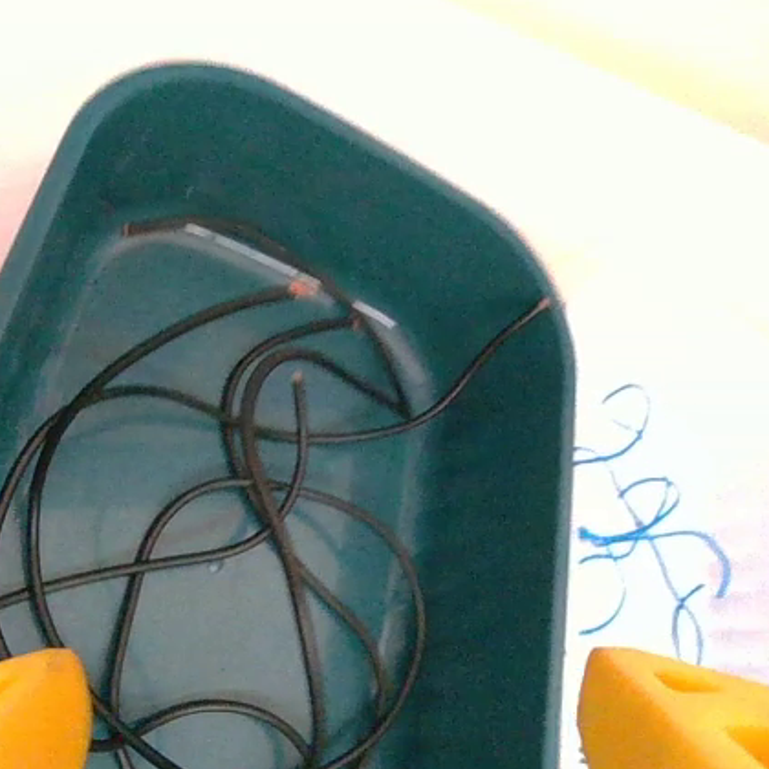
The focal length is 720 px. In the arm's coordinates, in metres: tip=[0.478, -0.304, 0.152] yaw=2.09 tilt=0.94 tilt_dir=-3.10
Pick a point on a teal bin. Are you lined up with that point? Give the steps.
Teal bin: at (180, 143)
Where the gripper would land if lowered vertically: (89, 684)
Gap right in the picture ≈ 0.001 m
Gap up in the picture ≈ 0.147 m
Picture right, in the arm's axes = (cos(yaw), sin(yaw)) = (cos(2.09), sin(2.09)) = (-0.496, 0.868)
Picture up, in the arm's axes = (-sin(yaw), cos(yaw)) = (-0.868, -0.496)
Move = gap right × picture right + gap up × picture up = 0.001 × (-0.496, 0.868) + 0.147 × (-0.868, -0.496) = (-0.128, -0.072) m
New position = tip + move = (0.478, -0.304) + (-0.128, -0.072) = (0.350, -0.376) m
Distance to move = √((-0.128)² + (-0.072)²) = 0.147 m
Lined up (within 0.02 m)? 0.147 ≥ 0.02, so no
